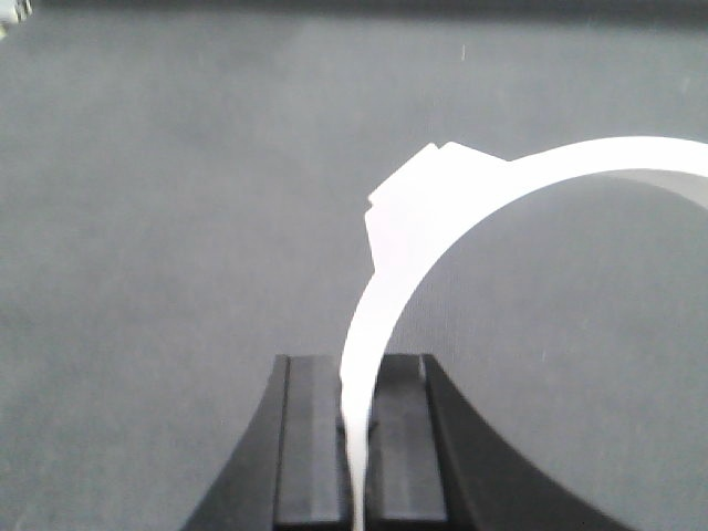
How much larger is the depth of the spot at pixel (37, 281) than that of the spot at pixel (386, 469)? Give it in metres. 0.485 meters
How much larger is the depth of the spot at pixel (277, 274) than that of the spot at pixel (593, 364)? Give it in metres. 0.091 meters
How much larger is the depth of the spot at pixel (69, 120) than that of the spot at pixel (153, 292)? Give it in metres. 0.227 meters
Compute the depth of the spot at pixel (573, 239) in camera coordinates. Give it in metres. 0.569 meters
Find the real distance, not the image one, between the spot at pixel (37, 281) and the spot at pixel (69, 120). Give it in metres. 0.308 meters
